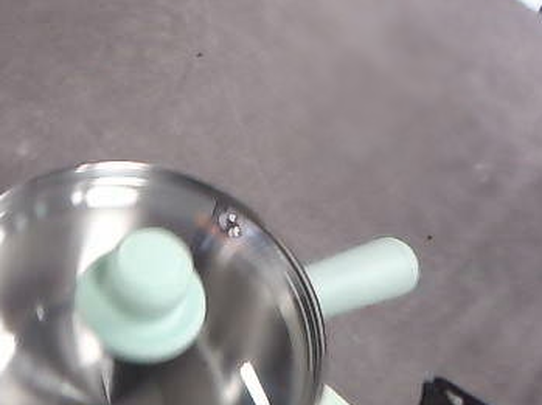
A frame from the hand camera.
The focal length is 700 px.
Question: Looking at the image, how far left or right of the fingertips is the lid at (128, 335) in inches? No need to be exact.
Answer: 1 to the left

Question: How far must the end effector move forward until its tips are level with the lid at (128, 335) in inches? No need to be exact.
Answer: 5

